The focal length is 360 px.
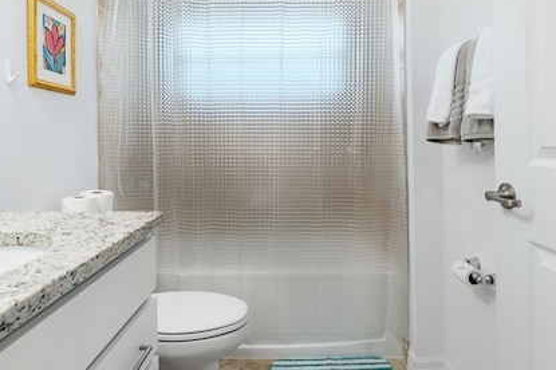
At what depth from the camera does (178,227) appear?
178 centimetres

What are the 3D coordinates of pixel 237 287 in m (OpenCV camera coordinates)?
(-0.20, 0.50, 1.84)

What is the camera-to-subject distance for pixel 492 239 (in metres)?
1.32

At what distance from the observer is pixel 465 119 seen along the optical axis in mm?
1171

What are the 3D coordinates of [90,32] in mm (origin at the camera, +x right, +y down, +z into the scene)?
(-894, -726, 1627)

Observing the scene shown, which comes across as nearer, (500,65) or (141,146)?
(500,65)

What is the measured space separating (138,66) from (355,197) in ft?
4.05

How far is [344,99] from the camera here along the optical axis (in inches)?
66.7

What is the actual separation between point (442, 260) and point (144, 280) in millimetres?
1345

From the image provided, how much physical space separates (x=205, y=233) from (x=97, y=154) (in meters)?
0.65

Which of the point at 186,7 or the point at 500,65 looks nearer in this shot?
the point at 500,65

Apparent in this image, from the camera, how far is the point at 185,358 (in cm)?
129

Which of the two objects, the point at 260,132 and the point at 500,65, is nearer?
the point at 500,65

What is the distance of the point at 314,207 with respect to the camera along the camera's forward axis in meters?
1.77

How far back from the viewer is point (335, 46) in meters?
1.67

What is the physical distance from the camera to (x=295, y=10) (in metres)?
1.66

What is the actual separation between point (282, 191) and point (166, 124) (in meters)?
0.65

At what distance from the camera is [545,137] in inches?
32.1

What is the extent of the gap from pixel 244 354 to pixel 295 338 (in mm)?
267

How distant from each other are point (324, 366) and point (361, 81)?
1.37 meters

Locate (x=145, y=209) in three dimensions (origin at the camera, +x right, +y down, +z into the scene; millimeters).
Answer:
(-651, 114, 1761)
